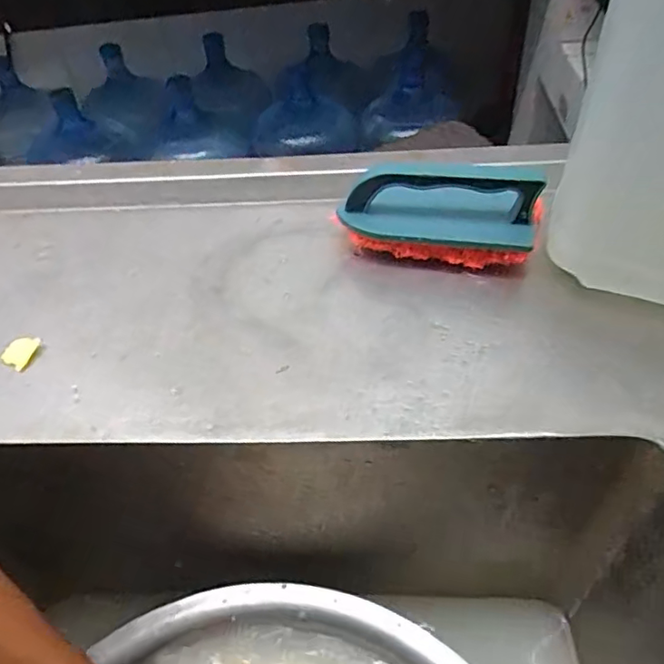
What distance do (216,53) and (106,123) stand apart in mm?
393

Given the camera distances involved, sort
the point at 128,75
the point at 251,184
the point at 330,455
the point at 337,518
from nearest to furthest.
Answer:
1. the point at 330,455
2. the point at 337,518
3. the point at 251,184
4. the point at 128,75

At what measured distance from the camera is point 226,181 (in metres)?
0.465

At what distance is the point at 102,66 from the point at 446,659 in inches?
61.57

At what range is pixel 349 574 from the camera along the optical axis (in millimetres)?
460

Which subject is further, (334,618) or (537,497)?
(334,618)

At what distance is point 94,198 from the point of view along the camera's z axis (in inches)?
18.74

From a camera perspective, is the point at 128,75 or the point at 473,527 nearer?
the point at 473,527

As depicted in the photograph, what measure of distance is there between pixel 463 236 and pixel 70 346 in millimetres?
267

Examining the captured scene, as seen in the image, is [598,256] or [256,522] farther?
[256,522]

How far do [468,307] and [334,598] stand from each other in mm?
243

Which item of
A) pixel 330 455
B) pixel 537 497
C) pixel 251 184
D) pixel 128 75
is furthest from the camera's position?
pixel 128 75

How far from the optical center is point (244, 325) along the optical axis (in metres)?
0.371

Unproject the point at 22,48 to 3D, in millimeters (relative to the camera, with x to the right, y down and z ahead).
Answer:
(-789, -722, 1438)

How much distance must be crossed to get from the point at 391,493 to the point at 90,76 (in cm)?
151.5

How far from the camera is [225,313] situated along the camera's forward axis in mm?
378

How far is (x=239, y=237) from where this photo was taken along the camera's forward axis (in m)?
0.433

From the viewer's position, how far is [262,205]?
45.7 cm

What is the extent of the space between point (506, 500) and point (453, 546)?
81mm

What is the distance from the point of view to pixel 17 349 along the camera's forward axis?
360mm

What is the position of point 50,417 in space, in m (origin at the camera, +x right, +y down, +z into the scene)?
(-0.166, 0.051, 0.333)

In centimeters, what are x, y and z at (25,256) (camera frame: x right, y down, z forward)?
(-23.5, -5.8, 43.3)

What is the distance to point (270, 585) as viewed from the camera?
0.437 m
